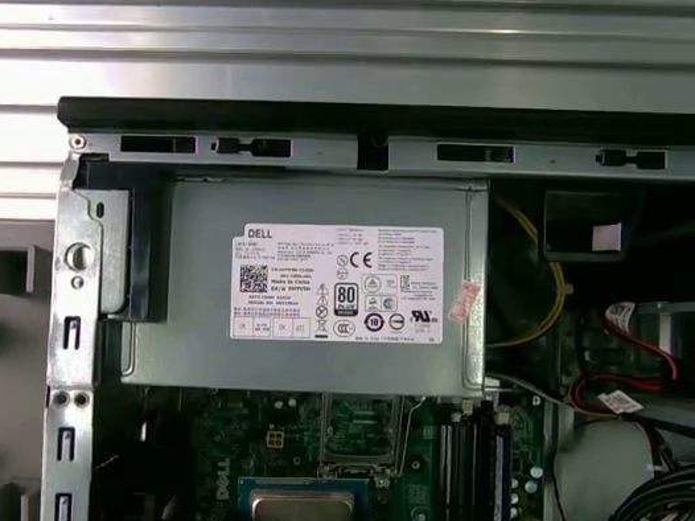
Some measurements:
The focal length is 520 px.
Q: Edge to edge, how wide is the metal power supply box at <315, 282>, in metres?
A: about 0.078 metres
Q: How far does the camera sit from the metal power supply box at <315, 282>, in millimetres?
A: about 192 millimetres
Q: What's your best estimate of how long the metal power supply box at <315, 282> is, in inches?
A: about 4.5 inches
